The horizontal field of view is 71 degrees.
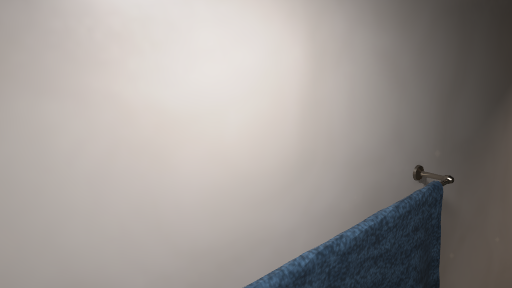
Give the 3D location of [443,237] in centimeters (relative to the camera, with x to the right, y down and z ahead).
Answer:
(68.4, 34.1, 131.5)

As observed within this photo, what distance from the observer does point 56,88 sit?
0.536m

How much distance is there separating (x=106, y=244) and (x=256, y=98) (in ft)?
1.285

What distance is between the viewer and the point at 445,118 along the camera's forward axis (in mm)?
1201

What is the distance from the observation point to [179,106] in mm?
652

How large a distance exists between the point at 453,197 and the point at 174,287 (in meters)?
1.076

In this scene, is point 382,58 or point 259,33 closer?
point 259,33

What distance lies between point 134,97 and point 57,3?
0.172 m

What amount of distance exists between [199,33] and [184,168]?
24.9cm

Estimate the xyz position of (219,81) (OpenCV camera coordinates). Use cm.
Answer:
(-7.0, -12.0, 69.2)

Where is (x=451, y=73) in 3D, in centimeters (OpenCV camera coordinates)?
(64.1, -23.1, 118.2)

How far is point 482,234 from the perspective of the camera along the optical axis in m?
1.514

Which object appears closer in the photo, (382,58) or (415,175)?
(382,58)

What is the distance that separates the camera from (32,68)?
0.515 meters

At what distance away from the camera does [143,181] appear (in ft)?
2.078

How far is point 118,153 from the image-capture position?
1.974ft

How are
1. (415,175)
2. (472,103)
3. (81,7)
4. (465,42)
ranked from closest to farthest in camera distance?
(81,7), (415,175), (465,42), (472,103)

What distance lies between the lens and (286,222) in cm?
84.8

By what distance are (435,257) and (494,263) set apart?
2.727ft

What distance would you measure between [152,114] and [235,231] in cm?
30.7

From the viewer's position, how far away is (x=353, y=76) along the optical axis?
909 millimetres

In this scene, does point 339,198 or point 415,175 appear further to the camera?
point 415,175

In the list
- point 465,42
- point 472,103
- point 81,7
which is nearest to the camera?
point 81,7
